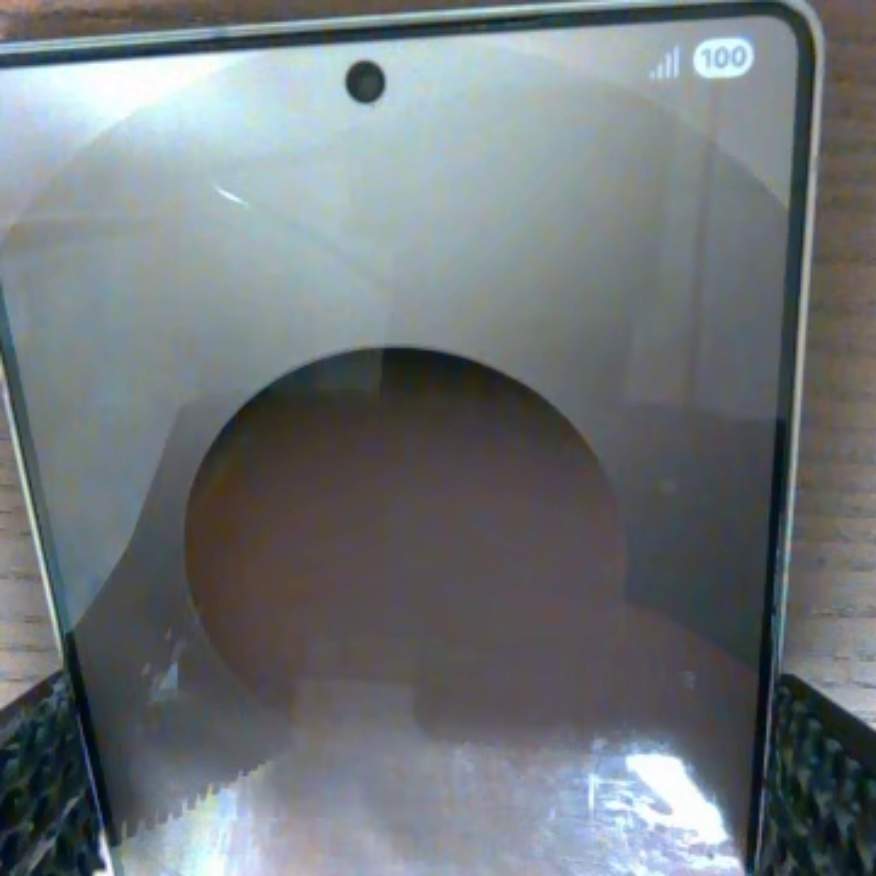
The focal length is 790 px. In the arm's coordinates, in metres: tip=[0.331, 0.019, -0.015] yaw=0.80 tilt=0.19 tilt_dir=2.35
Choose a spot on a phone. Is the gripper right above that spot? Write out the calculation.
Phone: pixel (397, 246)
Going straight down, the gripper lands at: (439, 718)
Gap right in the picture: about -0.004 m
Gap up in the picture: about 0.056 m
Picture right, in the arm's axes = (cos(yaw), sin(yaw)) = (cos(0.80), sin(0.80)) = (0.697, 0.717)
Picture up, in the arm's axes = (-sin(yaw), cos(yaw)) = (-0.717, 0.697)
Move = gap right * picture right + gap up * picture up = -0.004 * (0.697, 0.717) + 0.056 * (-0.717, 0.697) = (-0.043, 0.036) m
New position = tip + move = (0.331, 0.019) + (-0.043, 0.036) = (0.288, 0.055) m
Length of the move = sqrt((-0.043)^2 + 0.036^2) = 0.056 m
Lined up (within 0.02 m)? 0.056 >= 0.02, so no
